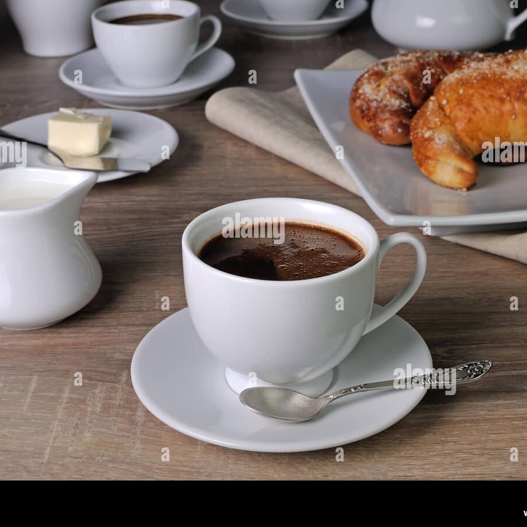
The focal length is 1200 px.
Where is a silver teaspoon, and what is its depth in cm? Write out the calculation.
Position in the image: (313, 407)
Edges: (247, 407), (490, 366)
Size in the image = √((490 - 247)² + (407 - 366)²) = 246 px
Actual size ≈ 11.6 cm
Distance = focal length × actual size / size in the image = 1200 × 11.6 / 246 = 56.6 cm
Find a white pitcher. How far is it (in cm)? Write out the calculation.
Position in the image: (19, 246)
Edges: (11, 169), (28, 328)
Size in the image = √((28 - 11)² + (328 - 169)²) = 160 px
Actual size ≈ 8.5 cm
Distance = focal length × actual size / size in the image = 1200 × 8.5 / 160 = 63.8 cm
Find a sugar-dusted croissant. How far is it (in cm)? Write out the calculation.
Position in the image: (400, 91)
Edges: (356, 125), (479, 53)
Size in the image = √((479 - 356)² + (125 - 53)²) = 143 px
Actual size ≈ 10.2 cm
Distance = focal length × actual size / size in the image = 1200 × 10.2 / 143 = 85.6 cm
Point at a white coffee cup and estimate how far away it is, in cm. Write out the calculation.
Position in the image: (289, 307)
Edges: (192, 316), (422, 278)
Size in the image = √((422 - 192)² + (316 - 278)²) = 233 px
Actual size ≈ 10.9 cm
Distance = focal length × actual size / size in the image = 1200 × 10.9 / 233 = 56.1 cm
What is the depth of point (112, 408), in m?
0.59
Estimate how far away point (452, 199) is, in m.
0.77
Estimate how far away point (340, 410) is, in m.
0.56
